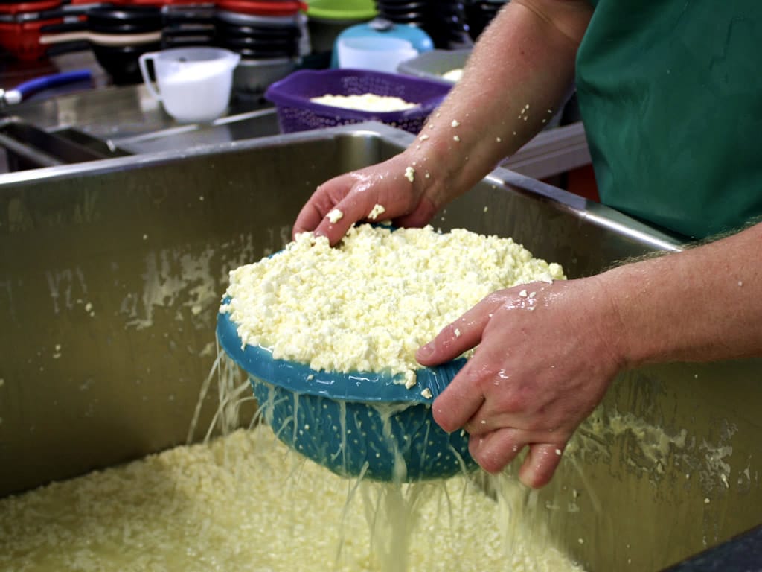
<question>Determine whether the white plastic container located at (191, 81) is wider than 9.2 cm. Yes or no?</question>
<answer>yes</answer>
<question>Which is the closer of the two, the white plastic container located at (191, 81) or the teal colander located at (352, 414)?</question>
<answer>the teal colander</answer>
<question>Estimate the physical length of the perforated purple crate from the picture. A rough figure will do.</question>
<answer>24 cm</answer>
